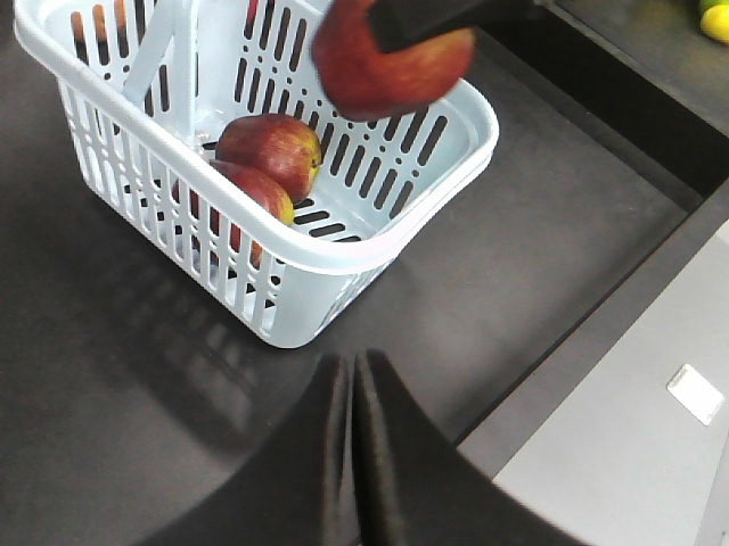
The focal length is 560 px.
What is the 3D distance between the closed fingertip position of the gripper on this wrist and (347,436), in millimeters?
82

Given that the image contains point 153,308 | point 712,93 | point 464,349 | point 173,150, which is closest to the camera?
point 173,150

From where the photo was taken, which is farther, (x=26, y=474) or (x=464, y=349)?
(x=464, y=349)

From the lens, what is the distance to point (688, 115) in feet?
2.005

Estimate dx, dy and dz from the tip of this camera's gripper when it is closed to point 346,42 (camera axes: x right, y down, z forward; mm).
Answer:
(-3, -127, 142)

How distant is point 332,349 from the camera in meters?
0.408

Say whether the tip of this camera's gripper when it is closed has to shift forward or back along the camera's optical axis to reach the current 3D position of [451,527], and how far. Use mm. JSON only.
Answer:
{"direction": "back", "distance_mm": 60}

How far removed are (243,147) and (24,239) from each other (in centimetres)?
16.5

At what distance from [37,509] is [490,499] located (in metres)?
0.317

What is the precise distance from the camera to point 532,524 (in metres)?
0.062

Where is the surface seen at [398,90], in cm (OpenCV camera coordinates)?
(2.2, -7.7, 26.9)

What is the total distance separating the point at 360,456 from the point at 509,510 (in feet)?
0.119

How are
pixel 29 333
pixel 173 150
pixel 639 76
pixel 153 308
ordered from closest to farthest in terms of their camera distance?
pixel 173 150 → pixel 29 333 → pixel 153 308 → pixel 639 76

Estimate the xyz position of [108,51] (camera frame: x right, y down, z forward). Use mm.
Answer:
(-170, -141, 397)

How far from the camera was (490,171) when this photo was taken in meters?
0.574

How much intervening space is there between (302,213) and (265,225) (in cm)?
20.4

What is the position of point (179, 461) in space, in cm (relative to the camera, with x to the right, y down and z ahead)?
(-10.2, 12.4, 33.6)

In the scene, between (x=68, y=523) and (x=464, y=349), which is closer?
(x=68, y=523)

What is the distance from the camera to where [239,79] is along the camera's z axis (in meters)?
0.492

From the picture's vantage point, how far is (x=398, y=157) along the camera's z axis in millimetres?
437

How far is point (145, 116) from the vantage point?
0.289 meters

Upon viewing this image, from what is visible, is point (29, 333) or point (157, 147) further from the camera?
point (29, 333)

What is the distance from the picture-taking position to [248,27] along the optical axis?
0.457 metres

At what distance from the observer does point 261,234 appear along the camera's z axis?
27.3cm

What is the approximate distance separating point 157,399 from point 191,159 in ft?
0.531

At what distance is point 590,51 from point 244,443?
1.914ft

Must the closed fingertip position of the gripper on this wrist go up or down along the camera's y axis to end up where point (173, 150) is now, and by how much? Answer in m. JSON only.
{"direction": "up", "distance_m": 0.081}
